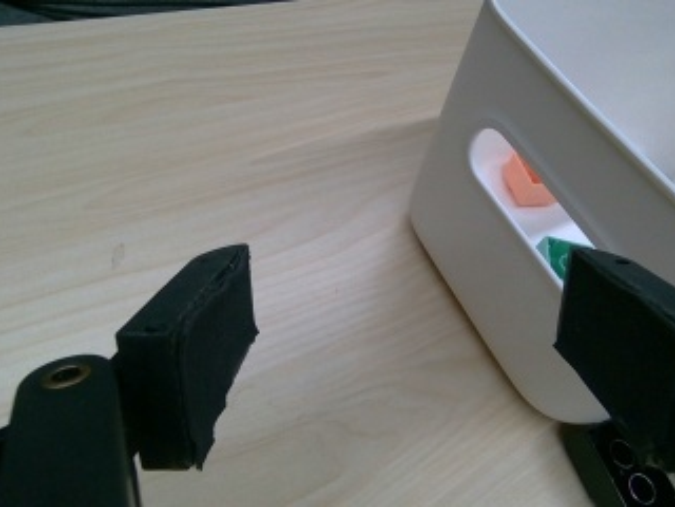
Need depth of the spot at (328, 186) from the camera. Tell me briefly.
The spot at (328, 186) lies at roughly 11.9in from the camera.
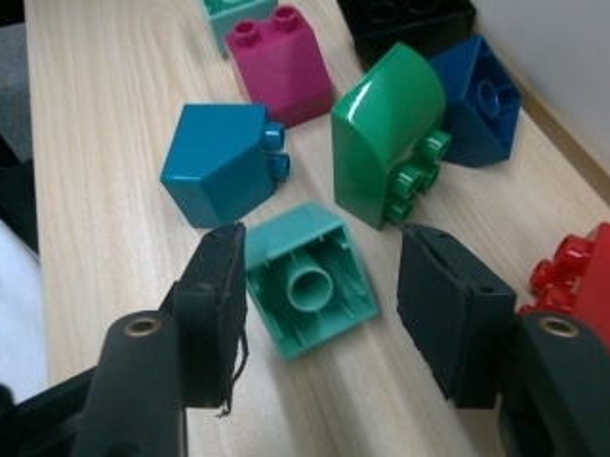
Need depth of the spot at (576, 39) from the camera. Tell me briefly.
The spot at (576, 39) lies at roughly 5.0in from the camera.
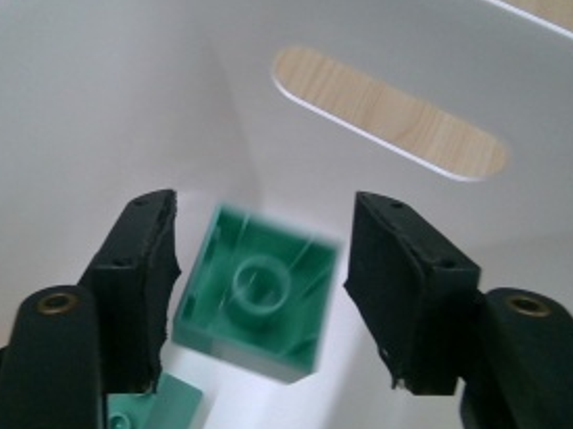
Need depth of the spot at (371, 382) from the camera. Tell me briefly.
The spot at (371, 382) lies at roughly 8.5in from the camera.
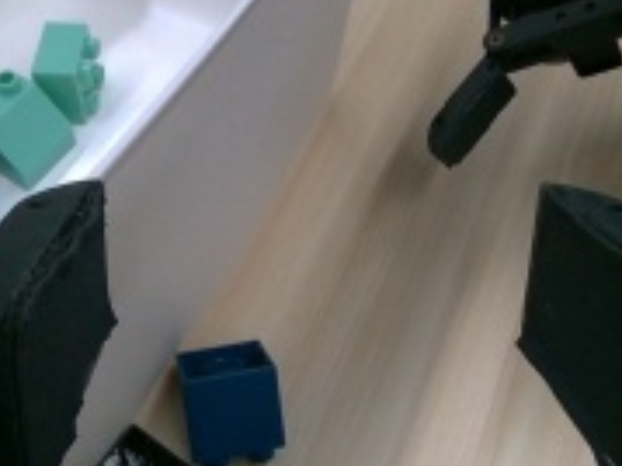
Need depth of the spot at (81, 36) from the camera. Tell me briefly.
The spot at (81, 36) lies at roughly 12.3in from the camera.
